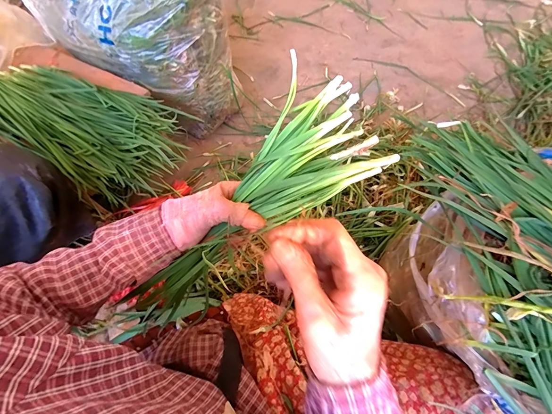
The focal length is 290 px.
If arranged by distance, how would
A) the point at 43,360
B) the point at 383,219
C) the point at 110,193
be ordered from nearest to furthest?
the point at 43,360 < the point at 110,193 < the point at 383,219

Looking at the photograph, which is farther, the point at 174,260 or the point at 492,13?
the point at 492,13

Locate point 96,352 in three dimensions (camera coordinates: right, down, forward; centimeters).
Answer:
(-14.5, 11.8, 23.3)

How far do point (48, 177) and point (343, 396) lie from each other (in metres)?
0.54

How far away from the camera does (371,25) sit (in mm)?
1302

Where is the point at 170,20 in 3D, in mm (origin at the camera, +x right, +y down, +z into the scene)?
(-251, -444, 687)

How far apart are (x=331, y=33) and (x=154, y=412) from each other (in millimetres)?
1471

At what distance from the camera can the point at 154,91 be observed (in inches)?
32.86

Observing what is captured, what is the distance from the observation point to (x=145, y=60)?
2.448ft

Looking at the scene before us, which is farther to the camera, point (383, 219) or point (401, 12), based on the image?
point (401, 12)

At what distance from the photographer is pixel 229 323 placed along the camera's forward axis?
0.50 metres

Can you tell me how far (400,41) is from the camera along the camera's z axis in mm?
1247

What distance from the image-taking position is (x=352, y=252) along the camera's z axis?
0.18 metres

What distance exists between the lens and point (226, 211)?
335 millimetres

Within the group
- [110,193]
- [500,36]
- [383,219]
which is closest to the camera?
[110,193]

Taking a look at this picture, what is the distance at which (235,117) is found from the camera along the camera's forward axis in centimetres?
107.9

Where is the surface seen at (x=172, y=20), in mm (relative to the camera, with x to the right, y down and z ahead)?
(-248, -446, 692)

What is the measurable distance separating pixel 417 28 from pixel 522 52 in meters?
0.42

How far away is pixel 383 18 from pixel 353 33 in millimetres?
171

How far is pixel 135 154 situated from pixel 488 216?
0.66 m

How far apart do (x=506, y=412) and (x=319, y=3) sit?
5.315ft

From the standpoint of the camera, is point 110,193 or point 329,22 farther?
point 329,22

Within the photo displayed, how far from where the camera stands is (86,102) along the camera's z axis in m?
0.69
